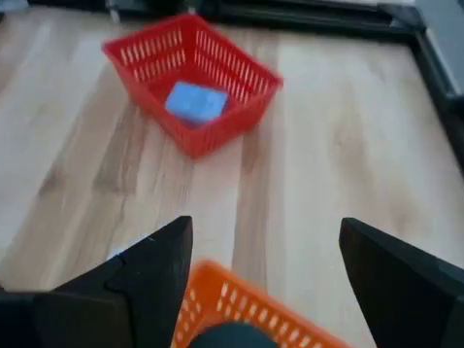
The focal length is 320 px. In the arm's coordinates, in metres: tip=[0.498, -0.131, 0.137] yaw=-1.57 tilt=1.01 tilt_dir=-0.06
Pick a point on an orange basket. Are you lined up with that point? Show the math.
Orange basket: pixel (220, 299)
Going straight down, the gripper lands at: (237, 317)
Offset right in the picture ≈ -0.011 m
Offset up in the picture ≈ 0.012 m
Picture right, in the arm's axes = (cos(yaw), sin(yaw)) = (cos(-1.57), sin(-1.57)) = (0.001, -1.000)
Picture up, in the arm's axes = (-sin(yaw), cos(yaw)) = (1.000, 0.001)
Move = offset right · picture right + offset up · picture up = -0.011 · (0.001, -1.000) + 0.012 · (1.000, 0.001) = (0.012, 0.011) m
Target = tip + move = (0.498, -0.131) + (0.012, 0.011) = (0.510, -0.120) m
Length of the move = √(0.012² + 0.011²) = 0.016 m
Lined up (within 0.02 m)? 0.016 < 0.02, so yes
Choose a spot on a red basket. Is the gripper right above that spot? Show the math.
Red basket: pixel (175, 52)
Going straight down, the gripper lands at: (237, 317)
Offset right in the picture ≈ -0.073 m
Offset up in the picture ≈ 0.287 m
Picture right, in the arm's axes = (cos(yaw), sin(yaw)) = (cos(-1.57), sin(-1.57)) = (0.001, -1.000)
Picture up, in the arm's axes = (-sin(yaw), cos(yaw)) = (1.000, 0.001)
Move = offset right · picture right + offset up · picture up = -0.073 · (0.001, -1.000) + 0.287 · (1.000, 0.001) = (0.287, 0.073) m
Target = tip + move = (0.498, -0.131) + (0.287, 0.073) = (0.785, -0.058) m
Length of the move = √(0.287² + 0.073²) = 0.296 m
Lined up (within 0.02 m)? 0.296 ≥ 0.02, so no
